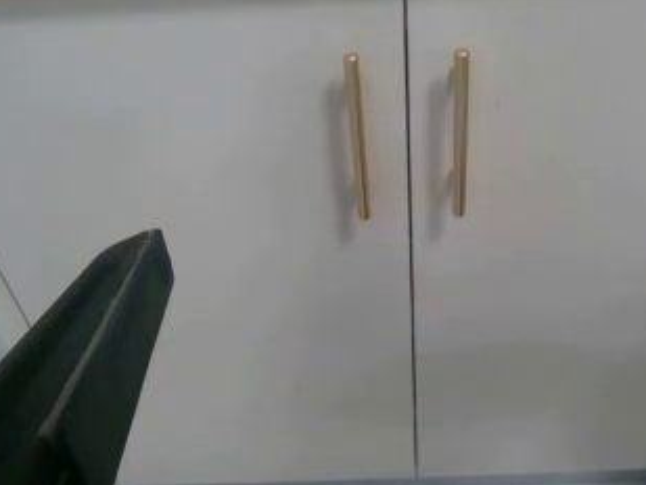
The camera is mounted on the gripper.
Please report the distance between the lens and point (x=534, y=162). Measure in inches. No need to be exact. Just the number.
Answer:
23
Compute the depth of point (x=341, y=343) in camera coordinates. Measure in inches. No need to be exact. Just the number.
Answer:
29
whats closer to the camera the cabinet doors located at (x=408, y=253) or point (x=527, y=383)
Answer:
cabinet doors located at (x=408, y=253)
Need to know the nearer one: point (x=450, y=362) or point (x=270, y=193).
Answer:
point (x=270, y=193)
